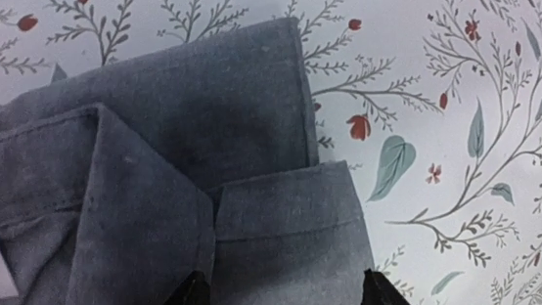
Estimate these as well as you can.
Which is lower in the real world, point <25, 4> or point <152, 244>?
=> point <25, 4>
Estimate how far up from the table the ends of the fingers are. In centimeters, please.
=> 3.7 centimeters
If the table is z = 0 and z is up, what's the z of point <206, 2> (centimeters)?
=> 0.0 centimeters
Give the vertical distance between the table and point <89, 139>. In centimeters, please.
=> 3.0 centimeters
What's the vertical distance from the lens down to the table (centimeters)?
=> 13.0 centimeters
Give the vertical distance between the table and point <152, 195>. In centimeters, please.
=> 3.1 centimeters
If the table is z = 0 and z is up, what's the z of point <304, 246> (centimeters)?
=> 1.9 centimeters
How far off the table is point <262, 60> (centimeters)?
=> 1.5 centimeters
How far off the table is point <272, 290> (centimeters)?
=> 2.0 centimeters
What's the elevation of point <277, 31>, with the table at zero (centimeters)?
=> 1.6 centimeters
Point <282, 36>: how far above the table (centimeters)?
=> 1.6 centimeters
